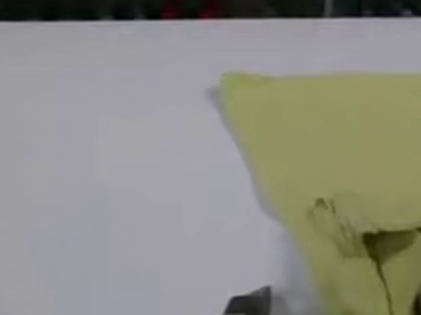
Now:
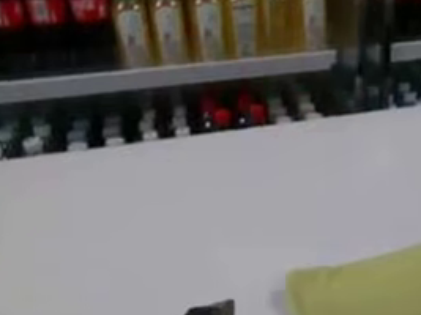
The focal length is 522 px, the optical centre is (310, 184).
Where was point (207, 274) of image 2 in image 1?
[90, 153]
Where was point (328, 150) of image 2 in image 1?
[263, 50]
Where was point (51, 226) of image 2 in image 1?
out of view
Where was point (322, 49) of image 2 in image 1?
out of view
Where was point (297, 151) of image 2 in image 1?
[228, 48]
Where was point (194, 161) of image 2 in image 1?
[112, 46]
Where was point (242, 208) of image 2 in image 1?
[150, 95]
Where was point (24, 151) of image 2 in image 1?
out of view
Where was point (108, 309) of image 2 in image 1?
out of view
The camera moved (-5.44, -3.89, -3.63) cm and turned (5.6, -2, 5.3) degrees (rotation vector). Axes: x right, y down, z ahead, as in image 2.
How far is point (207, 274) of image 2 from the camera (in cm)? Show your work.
In image 1: (90, 153)
Lens distortion: small
Without the rotation = (90, 153) rotated by (-5.6, 2, -5.3) degrees = (111, 223)
Shift in x = 111 - 207 = -96 px
Pixels from centre = 111 - 310 = -199 px
Depth = (focal length × move right - pixels from centre × move ahead) / shift = (522 × (-5.44) - (-199) × (-3.63)) / (-96) = (-2839.68 - 722.37) / (-96) = -3562.05 / (-96) = 37.1 cm
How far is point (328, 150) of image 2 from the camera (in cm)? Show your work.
In image 1: (263, 50)
Lens distortion: small
Without the rotation = (263, 50) rotated by (-5.6, 2, -5.3) degrees = (272, 107)
Shift in x = 272 - 328 = -56 px
Pixels from centre = 272 - 310 = -38 px
Depth = (focal length × move right - pixels from centre × move ahead) / shift = (522 × (-5.44) - (-38) × (-3.63)) / (-56) = (-2839.68 - 137.94) / (-56) = -2977.62 / (-56) = 53.2 cm
